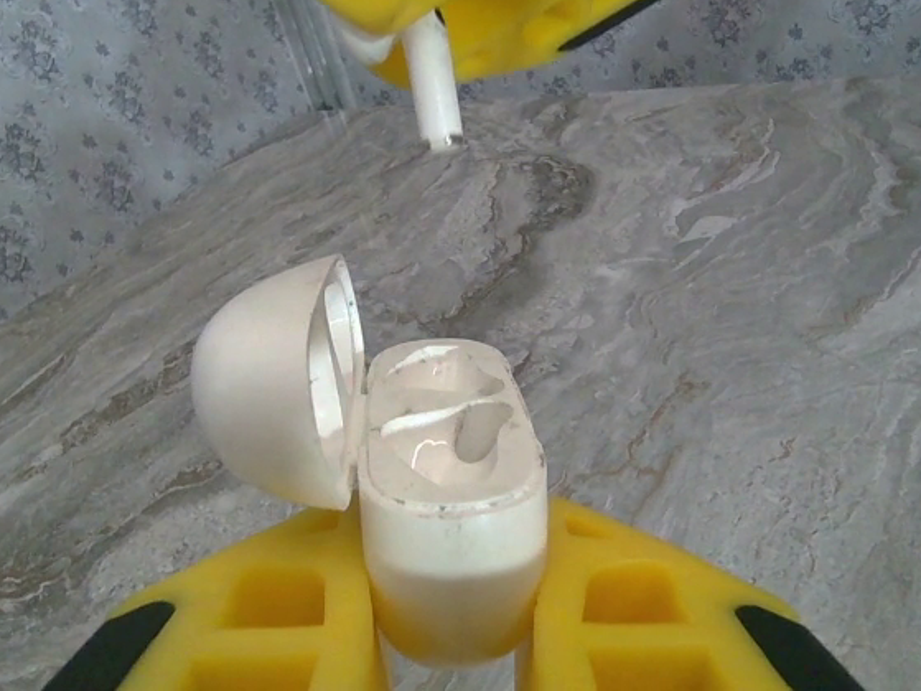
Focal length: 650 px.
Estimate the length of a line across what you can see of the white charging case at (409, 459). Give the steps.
True size ≈ 4.6 cm
Edge pixels: (250, 288), (533, 592)
Apparent size = √((533 - 250)² + (592 - 288)²) = 415 px
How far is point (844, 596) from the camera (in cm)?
20.4
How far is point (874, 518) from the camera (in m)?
0.22
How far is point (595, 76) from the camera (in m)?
0.68
